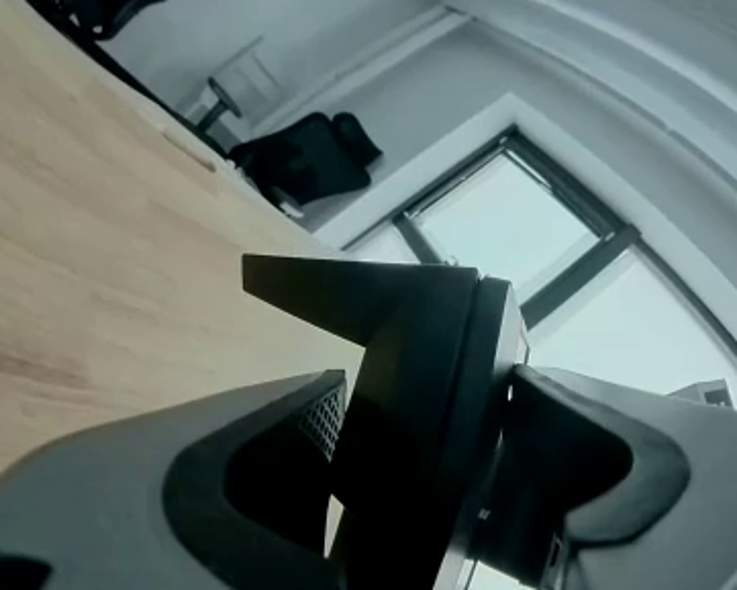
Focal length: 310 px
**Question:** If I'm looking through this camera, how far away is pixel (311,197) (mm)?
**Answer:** 1373mm.

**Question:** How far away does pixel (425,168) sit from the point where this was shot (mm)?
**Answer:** 1525mm.

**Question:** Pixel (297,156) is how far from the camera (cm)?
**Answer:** 138.0cm.

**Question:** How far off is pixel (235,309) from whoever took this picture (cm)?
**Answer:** 35.5cm.

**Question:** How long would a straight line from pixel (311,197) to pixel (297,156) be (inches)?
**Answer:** 8.9in.

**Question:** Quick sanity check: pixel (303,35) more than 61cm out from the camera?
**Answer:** Yes.

